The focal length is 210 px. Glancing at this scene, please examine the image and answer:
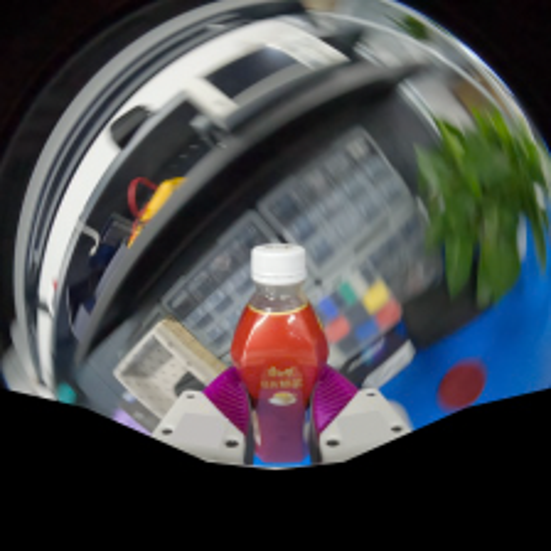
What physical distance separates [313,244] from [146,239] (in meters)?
0.282

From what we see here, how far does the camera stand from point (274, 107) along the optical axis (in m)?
0.206

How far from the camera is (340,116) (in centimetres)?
44.4

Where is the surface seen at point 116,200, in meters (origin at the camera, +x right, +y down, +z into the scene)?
(-0.409, -0.189, 0.408)

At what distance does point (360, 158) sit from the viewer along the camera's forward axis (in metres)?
0.351

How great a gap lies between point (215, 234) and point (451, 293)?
533 millimetres

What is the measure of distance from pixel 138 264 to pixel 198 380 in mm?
244

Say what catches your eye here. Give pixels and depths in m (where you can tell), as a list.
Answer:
- bottle [281, 350]: 0.094 m
- white cap [281, 261]
- keyboard [316, 234]: 0.387 m
- green plant [485, 193]

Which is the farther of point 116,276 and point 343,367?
point 343,367

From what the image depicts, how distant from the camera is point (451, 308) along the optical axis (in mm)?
250

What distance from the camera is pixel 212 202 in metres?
0.378

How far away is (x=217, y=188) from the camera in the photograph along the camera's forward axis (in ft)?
1.009

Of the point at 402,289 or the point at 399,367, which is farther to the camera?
the point at 402,289

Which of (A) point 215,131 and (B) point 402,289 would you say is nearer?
(A) point 215,131

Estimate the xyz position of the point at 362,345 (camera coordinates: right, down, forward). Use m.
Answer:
(0.161, 0.134, 0.366)

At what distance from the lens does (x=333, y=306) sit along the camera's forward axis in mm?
370

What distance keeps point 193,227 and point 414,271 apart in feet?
1.647

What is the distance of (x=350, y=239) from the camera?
1.277 ft
